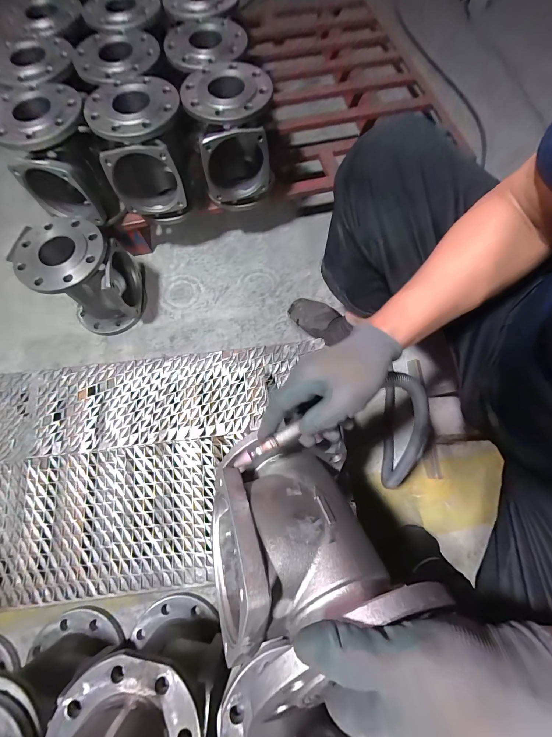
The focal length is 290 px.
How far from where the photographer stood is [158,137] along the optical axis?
605mm

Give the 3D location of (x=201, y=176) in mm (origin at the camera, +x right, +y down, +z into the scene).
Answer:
(-235, -606, 906)

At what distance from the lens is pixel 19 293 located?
2.610 feet

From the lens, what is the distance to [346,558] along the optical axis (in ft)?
0.898

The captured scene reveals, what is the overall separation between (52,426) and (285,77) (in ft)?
4.637

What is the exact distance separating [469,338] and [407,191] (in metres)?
0.213

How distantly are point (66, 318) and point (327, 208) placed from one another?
2.875 feet

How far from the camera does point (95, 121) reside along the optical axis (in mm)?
573

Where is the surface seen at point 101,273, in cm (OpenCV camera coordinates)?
(-40.5, -21.9, 66.4)

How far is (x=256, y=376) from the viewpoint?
0.560 m

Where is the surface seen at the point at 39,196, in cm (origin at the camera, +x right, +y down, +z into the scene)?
(-56.3, -41.1, 68.4)

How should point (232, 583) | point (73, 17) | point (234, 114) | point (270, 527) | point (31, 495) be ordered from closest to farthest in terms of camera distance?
1. point (270, 527)
2. point (232, 583)
3. point (31, 495)
4. point (234, 114)
5. point (73, 17)

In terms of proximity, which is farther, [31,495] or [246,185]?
[246,185]

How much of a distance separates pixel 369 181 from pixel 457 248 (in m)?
0.132

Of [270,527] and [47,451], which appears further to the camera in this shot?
[47,451]

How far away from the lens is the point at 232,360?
1.862 ft

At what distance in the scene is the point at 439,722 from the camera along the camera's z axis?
172mm

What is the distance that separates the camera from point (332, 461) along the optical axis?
0.434 m

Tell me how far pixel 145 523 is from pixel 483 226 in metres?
0.623

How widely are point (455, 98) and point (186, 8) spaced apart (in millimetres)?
1001

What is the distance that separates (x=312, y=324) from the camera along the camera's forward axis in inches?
29.47

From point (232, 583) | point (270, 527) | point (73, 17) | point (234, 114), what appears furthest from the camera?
point (73, 17)

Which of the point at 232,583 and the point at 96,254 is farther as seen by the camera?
the point at 96,254
